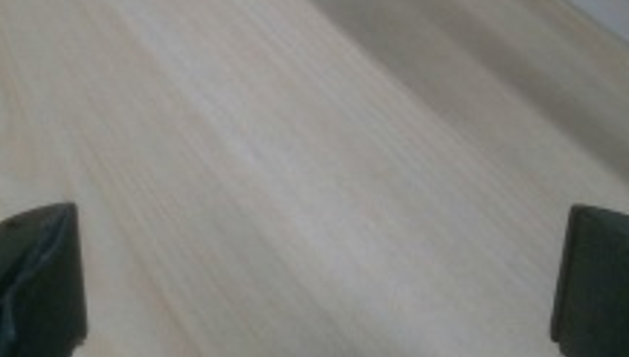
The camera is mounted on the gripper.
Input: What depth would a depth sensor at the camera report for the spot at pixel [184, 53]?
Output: 180 millimeters.
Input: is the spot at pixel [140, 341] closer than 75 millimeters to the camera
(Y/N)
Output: N.
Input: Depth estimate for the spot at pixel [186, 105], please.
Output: 171 millimeters.
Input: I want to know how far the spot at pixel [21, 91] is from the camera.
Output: 172 millimeters.
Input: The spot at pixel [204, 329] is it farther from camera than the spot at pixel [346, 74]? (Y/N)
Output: N.
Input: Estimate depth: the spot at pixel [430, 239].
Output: 154 millimeters.
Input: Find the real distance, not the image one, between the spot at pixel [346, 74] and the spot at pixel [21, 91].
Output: 92 millimeters.
